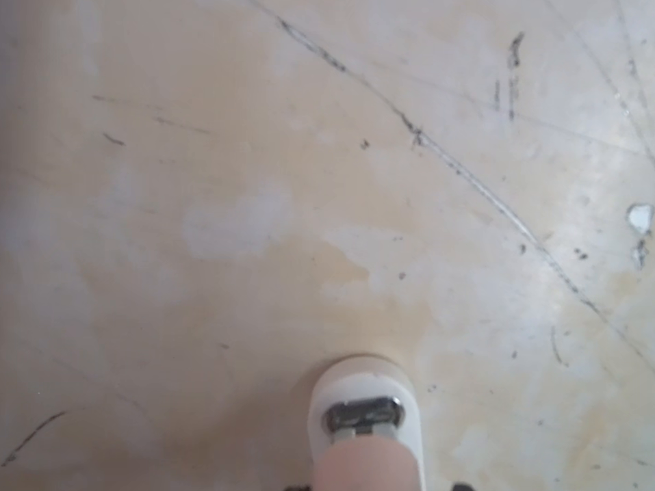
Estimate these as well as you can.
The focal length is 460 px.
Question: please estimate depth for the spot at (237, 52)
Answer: Around 9.5 centimetres.

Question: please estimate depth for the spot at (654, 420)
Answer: Around 11.9 centimetres.

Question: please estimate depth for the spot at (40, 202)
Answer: Around 10.6 centimetres.

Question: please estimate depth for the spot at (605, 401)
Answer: Around 11.8 centimetres.

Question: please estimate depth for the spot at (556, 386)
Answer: Around 11.7 centimetres.

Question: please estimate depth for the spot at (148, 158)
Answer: Around 10.3 centimetres.

